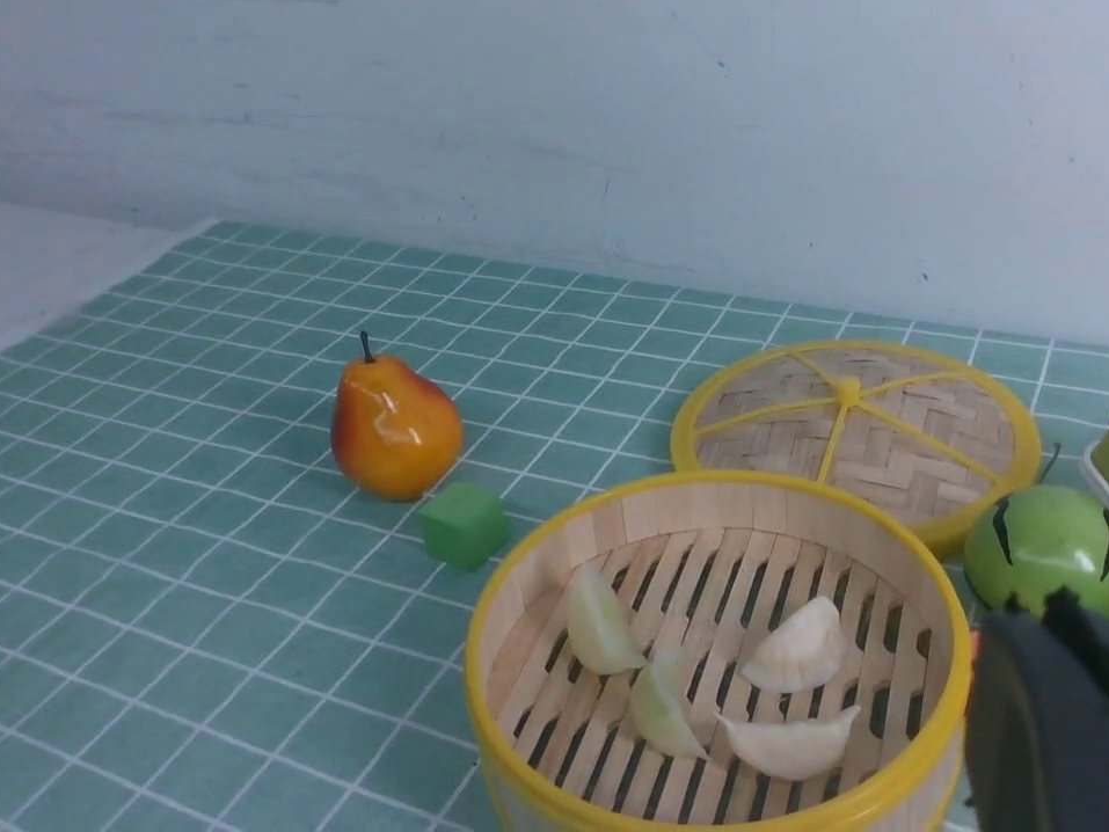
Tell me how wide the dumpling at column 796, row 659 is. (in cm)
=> 3 cm
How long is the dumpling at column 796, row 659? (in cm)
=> 5 cm
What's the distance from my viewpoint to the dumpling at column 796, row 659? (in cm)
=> 48 cm
